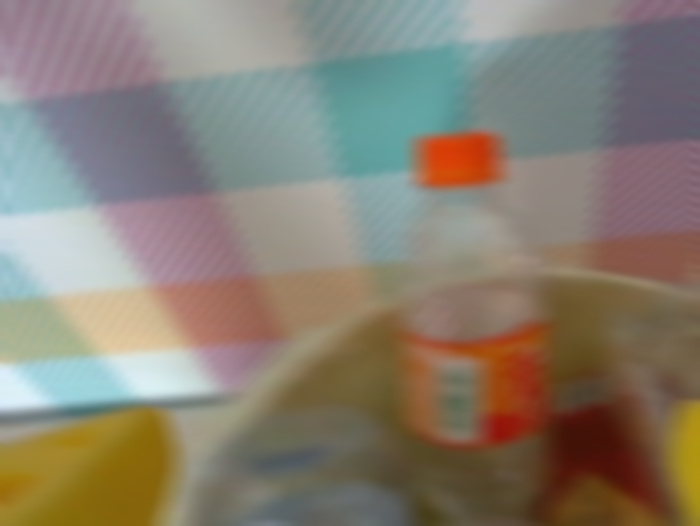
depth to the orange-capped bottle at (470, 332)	8.0 inches
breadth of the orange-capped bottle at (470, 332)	2.1 inches
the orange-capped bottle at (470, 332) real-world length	4.8 inches
